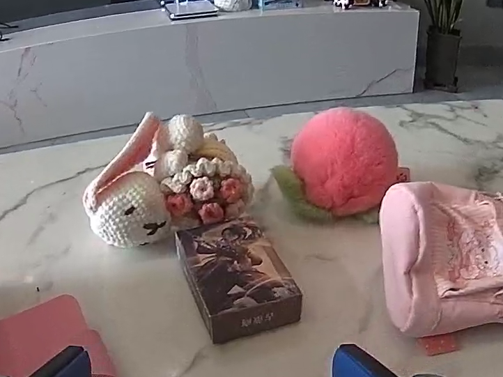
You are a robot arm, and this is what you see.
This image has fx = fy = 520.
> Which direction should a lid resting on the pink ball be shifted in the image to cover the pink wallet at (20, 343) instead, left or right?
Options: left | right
left
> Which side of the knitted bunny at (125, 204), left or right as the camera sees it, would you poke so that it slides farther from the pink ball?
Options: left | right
right
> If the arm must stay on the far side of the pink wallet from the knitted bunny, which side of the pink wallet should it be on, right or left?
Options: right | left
left
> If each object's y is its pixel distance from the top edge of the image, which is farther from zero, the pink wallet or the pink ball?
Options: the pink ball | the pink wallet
the pink wallet
